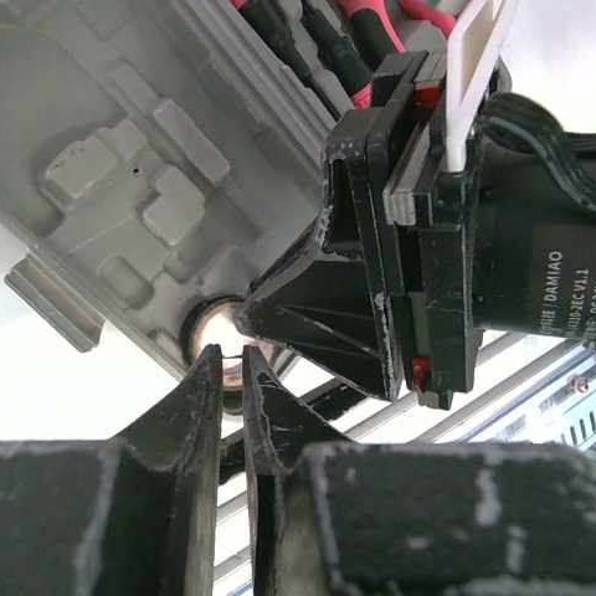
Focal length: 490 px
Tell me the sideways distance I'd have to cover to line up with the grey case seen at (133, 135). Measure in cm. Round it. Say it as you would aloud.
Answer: four centimetres left
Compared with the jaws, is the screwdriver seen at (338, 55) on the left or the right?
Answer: right
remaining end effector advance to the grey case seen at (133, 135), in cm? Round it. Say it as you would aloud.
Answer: ten centimetres
